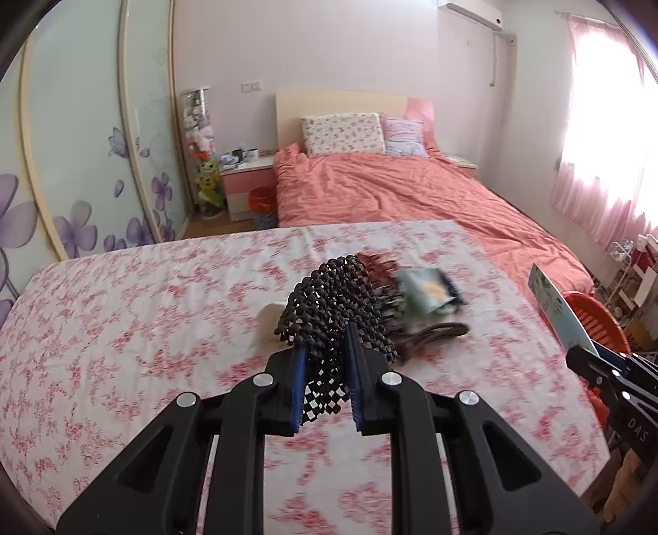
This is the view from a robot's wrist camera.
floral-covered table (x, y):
(123,329)
